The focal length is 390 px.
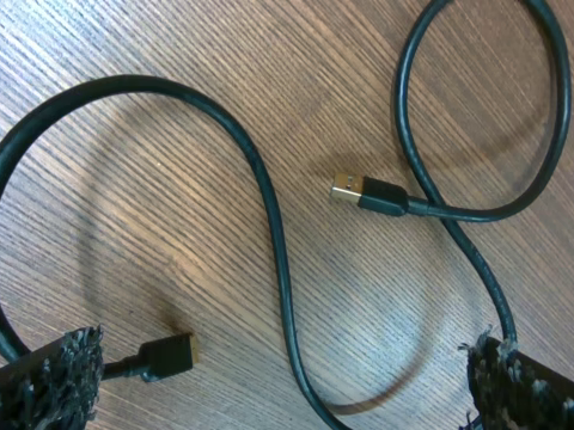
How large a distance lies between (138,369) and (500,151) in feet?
0.626

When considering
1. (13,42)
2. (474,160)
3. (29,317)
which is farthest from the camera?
(474,160)

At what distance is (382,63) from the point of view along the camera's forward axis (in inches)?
6.44

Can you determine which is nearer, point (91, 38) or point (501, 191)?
point (91, 38)

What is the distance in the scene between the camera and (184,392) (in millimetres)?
178

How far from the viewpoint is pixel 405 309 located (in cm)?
19.9

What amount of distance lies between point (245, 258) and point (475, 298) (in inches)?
5.14

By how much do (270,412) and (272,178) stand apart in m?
0.118

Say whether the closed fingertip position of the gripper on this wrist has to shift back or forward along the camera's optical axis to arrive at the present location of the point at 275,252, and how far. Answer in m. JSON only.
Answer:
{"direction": "forward", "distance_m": 0.075}

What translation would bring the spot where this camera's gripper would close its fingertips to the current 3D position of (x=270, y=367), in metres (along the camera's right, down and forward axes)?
(-0.008, 0.040, 0.091)

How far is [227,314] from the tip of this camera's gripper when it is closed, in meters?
0.084

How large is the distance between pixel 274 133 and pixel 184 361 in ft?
0.330

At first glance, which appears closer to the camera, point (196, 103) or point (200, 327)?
point (196, 103)

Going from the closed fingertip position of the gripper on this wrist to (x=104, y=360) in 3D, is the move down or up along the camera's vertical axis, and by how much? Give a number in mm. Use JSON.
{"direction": "down", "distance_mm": 28}

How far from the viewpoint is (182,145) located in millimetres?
151

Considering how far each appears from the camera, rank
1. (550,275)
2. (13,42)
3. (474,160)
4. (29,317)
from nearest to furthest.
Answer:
(13,42) → (29,317) → (474,160) → (550,275)

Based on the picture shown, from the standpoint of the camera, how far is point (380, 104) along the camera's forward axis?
0.168m

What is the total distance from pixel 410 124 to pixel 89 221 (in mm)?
141

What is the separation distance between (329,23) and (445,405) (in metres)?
0.216

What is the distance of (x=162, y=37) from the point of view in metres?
0.140

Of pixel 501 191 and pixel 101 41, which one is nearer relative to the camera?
pixel 101 41

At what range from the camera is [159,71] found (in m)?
0.142

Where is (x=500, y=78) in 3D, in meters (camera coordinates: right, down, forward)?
(0.101, -0.065, 0.181)

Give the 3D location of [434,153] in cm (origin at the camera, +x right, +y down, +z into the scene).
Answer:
(6.9, -2.9, 18.1)

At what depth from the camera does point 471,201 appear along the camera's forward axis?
0.194m

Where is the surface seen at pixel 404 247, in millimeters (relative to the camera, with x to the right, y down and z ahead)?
(58, 16, 190)

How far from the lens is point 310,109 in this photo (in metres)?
0.160
